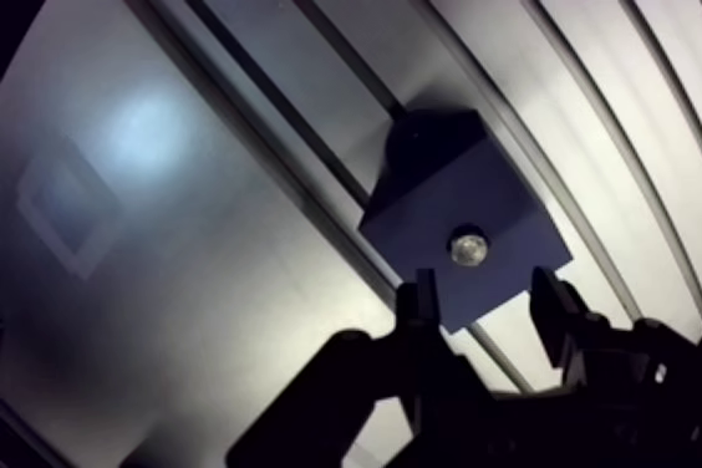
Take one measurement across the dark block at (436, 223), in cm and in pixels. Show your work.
Real size ~ 7.2 cm
Endpoints: (387, 259), (514, 169)
Size in pixels = sqrt((514 - 387)**2 + (259 - 169)**2) = 156 px
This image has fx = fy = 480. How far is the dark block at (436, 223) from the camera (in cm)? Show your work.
Depth = focal length * real size / size in pixels = 480 * 7.2 / 156 = 22.2 cm
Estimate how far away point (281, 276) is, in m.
0.305
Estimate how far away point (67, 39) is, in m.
0.244
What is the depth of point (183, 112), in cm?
26.2
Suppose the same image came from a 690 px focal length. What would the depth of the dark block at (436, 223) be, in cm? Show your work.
Depth = focal length * real size / size in pixels = 690 * 7.2 / 156 = 31.8 cm
